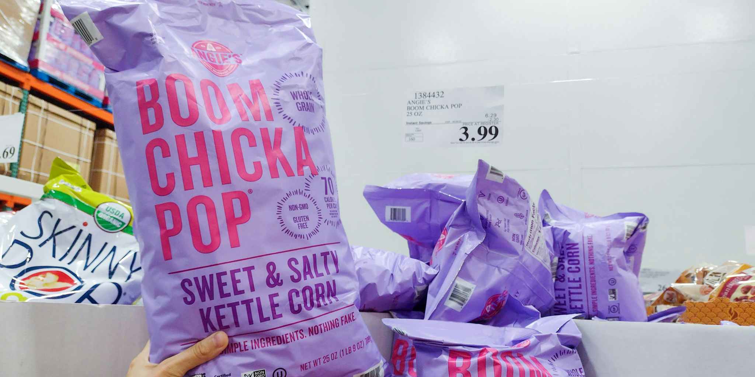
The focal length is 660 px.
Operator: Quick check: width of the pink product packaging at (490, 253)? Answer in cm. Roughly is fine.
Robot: 34 cm
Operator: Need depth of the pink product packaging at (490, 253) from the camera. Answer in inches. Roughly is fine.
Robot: 60 in
